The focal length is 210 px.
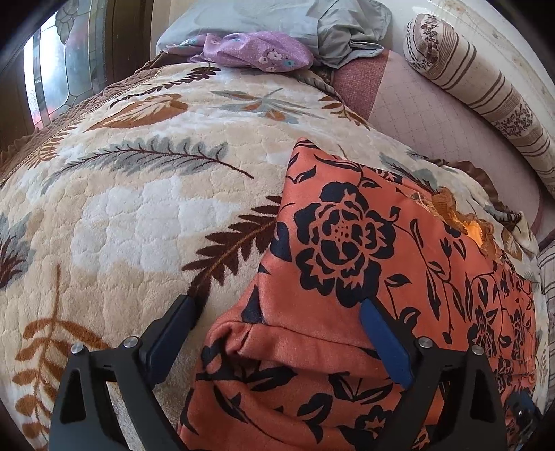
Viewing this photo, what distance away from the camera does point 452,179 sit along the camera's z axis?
0.29 metres

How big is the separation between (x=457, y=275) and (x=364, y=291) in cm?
11.4

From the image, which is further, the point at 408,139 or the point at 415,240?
the point at 408,139

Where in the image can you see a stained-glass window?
(66, 58)

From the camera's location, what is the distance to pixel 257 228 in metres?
0.14

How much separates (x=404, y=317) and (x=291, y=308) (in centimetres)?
7.0

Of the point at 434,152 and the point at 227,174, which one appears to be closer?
the point at 227,174

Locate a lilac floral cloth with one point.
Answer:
(256,50)

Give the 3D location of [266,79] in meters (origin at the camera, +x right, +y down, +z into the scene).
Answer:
(-0.020, -0.293, 0.314)

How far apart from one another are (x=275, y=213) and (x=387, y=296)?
3.75 inches

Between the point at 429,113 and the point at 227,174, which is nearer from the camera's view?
the point at 227,174

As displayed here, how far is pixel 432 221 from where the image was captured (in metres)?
0.16

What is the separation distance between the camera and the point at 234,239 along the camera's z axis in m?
0.13

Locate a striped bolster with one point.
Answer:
(486, 86)

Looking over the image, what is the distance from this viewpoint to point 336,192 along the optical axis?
0.13 m

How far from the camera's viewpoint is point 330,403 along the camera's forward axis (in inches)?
3.20

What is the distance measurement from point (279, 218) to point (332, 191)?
39mm

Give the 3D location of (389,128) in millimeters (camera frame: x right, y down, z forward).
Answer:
(229, -222, 347)

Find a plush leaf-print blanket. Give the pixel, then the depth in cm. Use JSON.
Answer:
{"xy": [145, 194], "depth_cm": 13.9}

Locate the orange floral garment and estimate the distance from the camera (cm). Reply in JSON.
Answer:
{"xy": [364, 243], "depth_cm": 12.0}

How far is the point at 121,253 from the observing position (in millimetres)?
109

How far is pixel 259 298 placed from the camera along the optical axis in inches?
3.78
